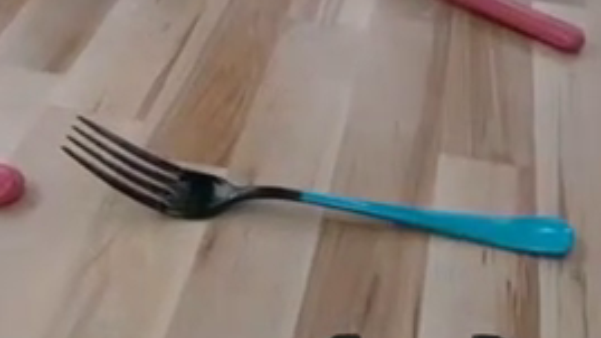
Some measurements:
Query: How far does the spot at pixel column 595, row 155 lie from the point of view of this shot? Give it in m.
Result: 0.322
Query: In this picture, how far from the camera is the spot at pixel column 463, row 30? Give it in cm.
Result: 39.2
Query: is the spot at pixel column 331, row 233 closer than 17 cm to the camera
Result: No.
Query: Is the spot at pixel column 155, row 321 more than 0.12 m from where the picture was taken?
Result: Yes.
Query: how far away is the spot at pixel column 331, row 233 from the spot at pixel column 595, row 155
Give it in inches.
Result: 5.2
